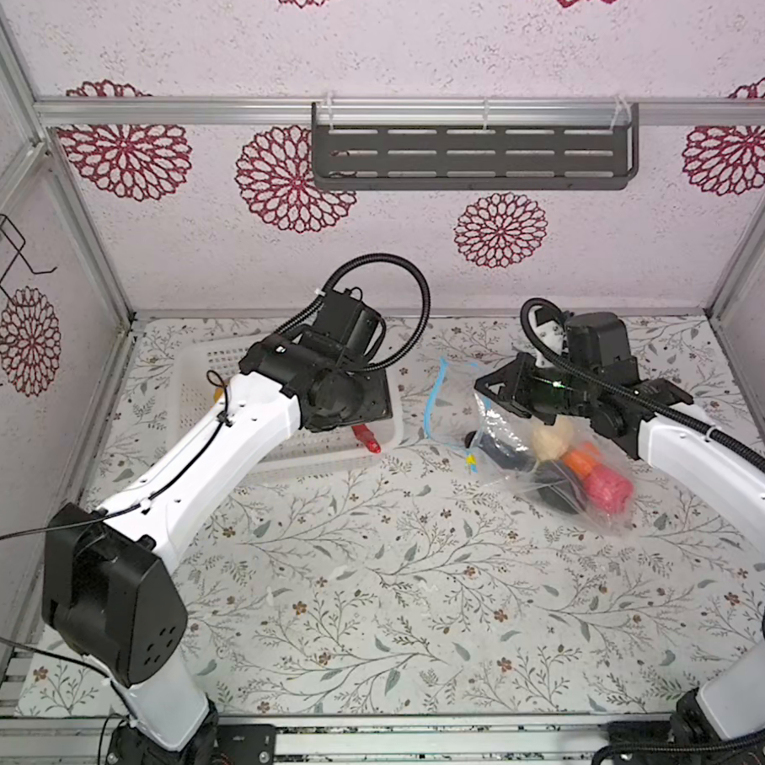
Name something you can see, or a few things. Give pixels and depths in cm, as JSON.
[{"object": "dark oval toy avocado", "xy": [563, 499], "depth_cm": 88.2}]
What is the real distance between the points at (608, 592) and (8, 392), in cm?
91.5
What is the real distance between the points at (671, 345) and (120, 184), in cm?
103.2
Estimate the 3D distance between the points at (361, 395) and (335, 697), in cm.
39.4
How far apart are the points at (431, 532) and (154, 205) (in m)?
0.73
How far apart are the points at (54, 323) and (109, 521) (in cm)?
71.2
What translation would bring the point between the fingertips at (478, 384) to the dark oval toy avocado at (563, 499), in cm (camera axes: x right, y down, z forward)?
12.2, 16.2, 2.0
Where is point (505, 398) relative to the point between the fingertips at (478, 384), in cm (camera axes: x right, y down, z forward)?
1.9, 1.6, -10.3
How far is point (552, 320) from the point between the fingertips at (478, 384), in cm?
13.6
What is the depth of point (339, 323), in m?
0.64
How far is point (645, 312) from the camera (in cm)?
126.7
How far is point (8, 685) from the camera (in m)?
0.83
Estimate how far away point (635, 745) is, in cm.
75.7
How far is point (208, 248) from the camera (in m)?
1.16
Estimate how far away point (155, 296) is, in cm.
124.0
